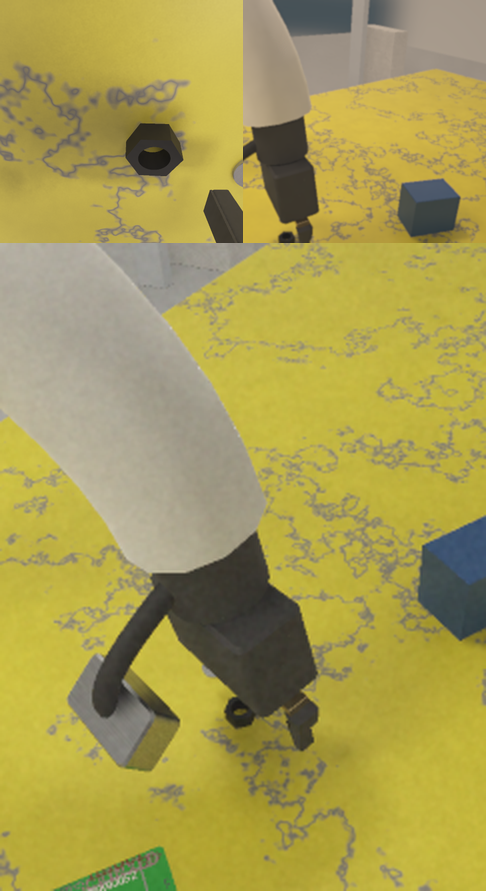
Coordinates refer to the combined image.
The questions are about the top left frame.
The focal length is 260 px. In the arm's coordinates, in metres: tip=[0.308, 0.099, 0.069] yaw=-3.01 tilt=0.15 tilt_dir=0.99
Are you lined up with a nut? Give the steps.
Nut: pixel (156, 159)
Going straight down, the gripper lands at: (106, 150)
Offset right in the image: about 0.020 m
Offset up in the image: about 0.001 m
Image right, in the arm's axes = (cos(yaw), sin(yaw)) = (cos(-3.01), sin(-3.01)) = (-0.991, -0.131)
Image up, in the arm's axes = (-sin(yaw), cos(yaw)) = (0.131, -0.991)
Move = offset right * image right + offset up * image up = 0.020 * (-0.991, -0.131) + 0.001 * (0.131, -0.991) = (-0.020, -0.004) m
Goal = tip + move = (0.308, 0.099) + (-0.020, -0.004) = (0.288, 0.095) m
Length of the move = sqrt((-0.020)^2 + (-0.004)^2) = 0.02040 m
Lined up (within 0.02 m)? 0.02040 >= 0.02, so no
